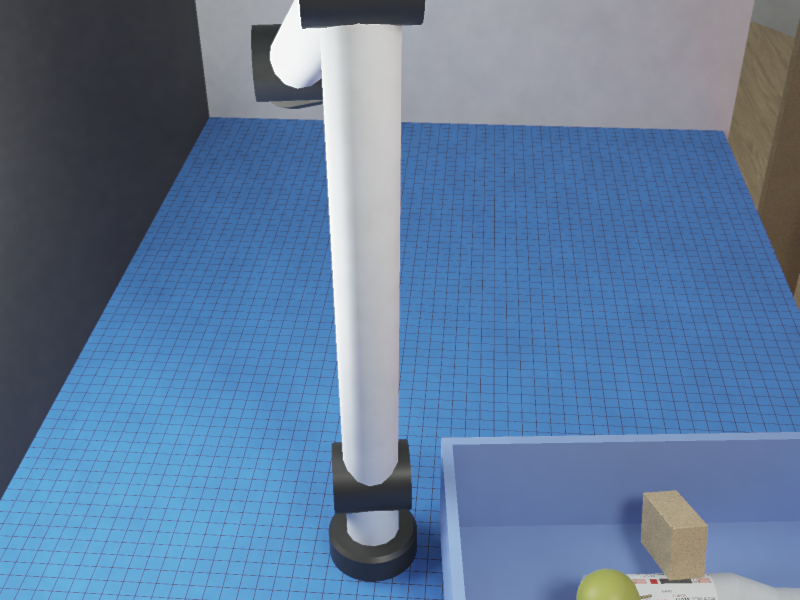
> Say which is more distant from the camera: the box located at (674, 535) or the surface at (614, 267).
The surface at (614, 267)
> Tell me: the surface at (655, 366) or the surface at (497, 573), which is nearer the camera?
The surface at (497, 573)
> What's the camera depth reading for the surface at (408, 541) (inches)? No need to be exact. Don't use digits.
Forty inches
> What's nearer the camera in this picture, the surface at (738, 553) or the surface at (545, 348)?
The surface at (738, 553)
> What distance is there between the box located at (674, 535) and the surface at (545, 348) (inches)? No need to be exact. Don't use digits.
Seventeen inches
